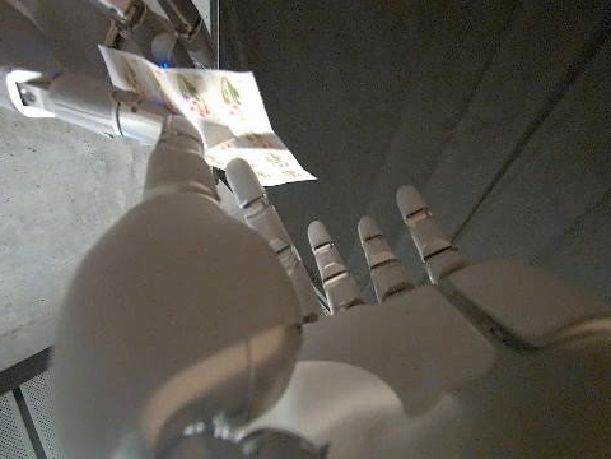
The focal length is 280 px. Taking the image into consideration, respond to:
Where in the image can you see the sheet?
[199, 109]

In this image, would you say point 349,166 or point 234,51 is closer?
point 349,166

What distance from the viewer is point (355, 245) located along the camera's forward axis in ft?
2.069

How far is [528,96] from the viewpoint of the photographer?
1.147ft

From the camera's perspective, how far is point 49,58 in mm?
142

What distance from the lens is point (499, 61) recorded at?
0.359m

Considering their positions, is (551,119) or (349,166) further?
(349,166)

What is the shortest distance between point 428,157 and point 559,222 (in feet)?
0.628

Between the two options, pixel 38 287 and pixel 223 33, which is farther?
pixel 38 287

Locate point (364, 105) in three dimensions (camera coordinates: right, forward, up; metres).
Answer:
(0.107, 0.512, 0.205)

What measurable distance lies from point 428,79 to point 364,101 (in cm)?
11.6

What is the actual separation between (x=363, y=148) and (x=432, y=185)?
146mm

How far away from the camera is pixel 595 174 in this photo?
12.97 inches

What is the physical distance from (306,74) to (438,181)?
0.338m

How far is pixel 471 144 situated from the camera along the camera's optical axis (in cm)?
40.8

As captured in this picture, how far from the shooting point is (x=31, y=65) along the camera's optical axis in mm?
135

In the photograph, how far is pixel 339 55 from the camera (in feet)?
1.710

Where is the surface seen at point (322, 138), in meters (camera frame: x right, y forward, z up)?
(0.038, 0.612, 0.179)
